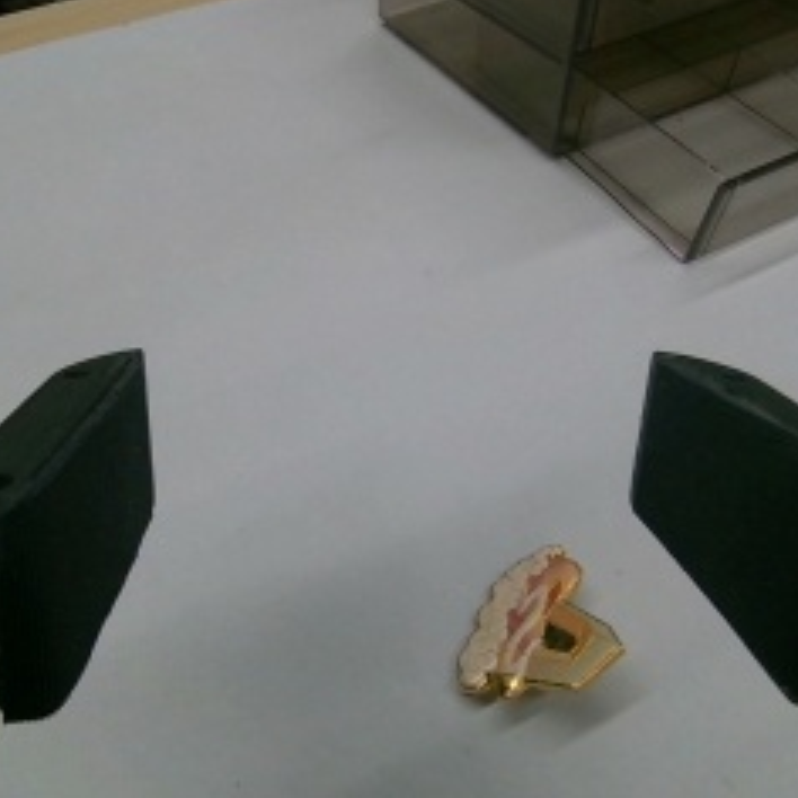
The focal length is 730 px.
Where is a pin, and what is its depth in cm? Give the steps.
Pixel: (535, 627)
Edges: (457, 673), (577, 610)
Size in pixels = sqrt((577 - 457)^2 + (673 - 610)^2) = 136 px
True size: about 2.8 cm
Distance = focal length * true size / size in pixels = 730 * 2.8 / 136 = 15.0 cm
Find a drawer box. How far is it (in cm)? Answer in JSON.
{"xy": [715, 103], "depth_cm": 27.9}
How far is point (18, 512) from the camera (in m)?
0.069
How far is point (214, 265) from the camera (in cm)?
24.6
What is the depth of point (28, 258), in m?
0.254
